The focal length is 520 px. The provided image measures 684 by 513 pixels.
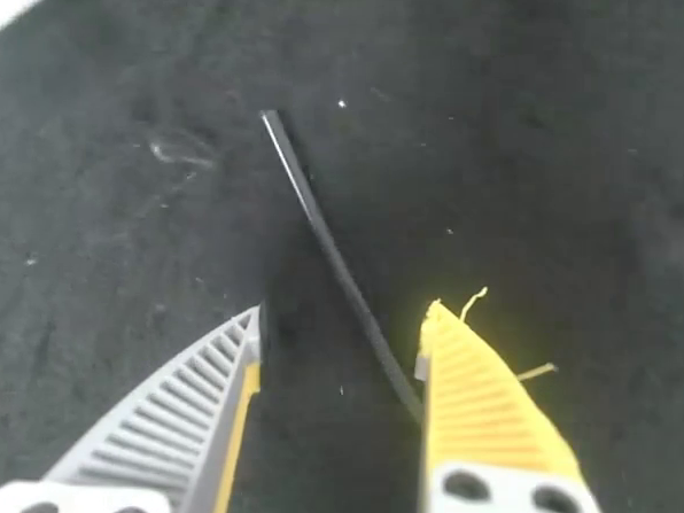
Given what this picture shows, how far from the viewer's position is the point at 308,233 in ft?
0.459

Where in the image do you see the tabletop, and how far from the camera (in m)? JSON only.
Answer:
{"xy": [564, 119], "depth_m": 0.152}

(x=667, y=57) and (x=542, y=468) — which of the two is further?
(x=667, y=57)

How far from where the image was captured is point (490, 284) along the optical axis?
154 millimetres

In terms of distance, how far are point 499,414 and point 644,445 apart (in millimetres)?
112

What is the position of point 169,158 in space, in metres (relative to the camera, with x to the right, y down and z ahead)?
(-0.043, -0.025, 0.130)

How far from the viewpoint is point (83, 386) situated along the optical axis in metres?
0.133

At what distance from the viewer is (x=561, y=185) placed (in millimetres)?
154

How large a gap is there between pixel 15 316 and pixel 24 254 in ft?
0.052

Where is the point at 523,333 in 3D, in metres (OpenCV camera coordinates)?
(0.054, 0.023, 0.158)

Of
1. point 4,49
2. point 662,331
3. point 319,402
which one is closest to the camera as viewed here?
point 4,49

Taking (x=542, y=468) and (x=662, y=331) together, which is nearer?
(x=542, y=468)

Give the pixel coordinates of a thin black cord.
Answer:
(312, 206)

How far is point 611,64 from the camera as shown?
0.153 meters

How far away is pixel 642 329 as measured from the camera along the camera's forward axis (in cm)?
16.7

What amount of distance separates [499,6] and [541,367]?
104 millimetres

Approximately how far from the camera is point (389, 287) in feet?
0.483

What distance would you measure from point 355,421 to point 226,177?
0.078 meters

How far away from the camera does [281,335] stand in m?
0.143
